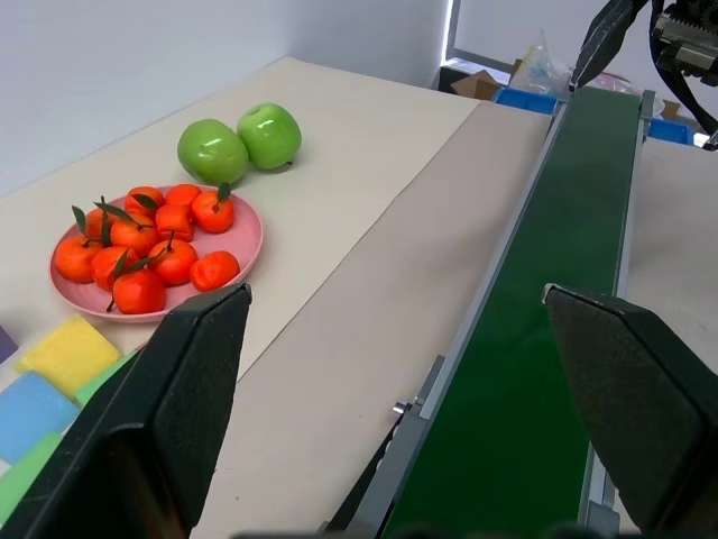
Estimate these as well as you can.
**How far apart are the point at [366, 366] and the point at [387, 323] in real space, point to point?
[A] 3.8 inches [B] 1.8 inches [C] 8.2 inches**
[B]

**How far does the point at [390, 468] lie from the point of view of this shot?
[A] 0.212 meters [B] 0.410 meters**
[A]

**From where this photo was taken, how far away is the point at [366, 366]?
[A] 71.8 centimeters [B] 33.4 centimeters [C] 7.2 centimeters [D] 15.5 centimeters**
[B]

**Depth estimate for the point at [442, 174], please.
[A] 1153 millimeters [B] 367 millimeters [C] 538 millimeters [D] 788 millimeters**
[C]

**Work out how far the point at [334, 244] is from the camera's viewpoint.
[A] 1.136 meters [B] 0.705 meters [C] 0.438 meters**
[C]

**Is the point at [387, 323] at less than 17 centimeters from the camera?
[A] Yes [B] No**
[B]

